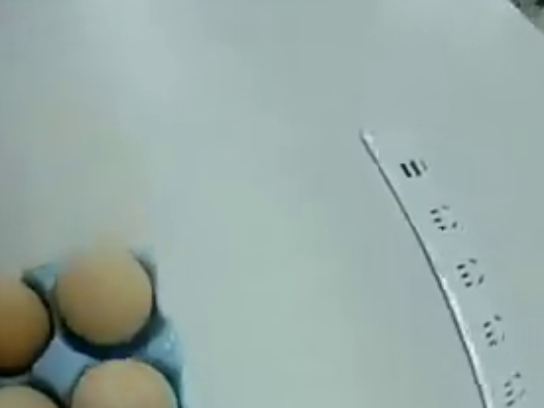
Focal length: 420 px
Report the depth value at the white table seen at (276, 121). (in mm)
About 294mm
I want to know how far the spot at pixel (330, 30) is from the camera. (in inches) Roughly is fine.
About 15in
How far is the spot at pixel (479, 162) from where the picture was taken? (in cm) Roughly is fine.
About 33cm
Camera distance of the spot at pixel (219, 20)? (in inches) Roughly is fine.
About 14in
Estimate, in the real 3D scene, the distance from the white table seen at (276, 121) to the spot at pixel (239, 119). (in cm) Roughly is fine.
About 3cm
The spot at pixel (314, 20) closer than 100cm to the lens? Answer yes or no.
Yes
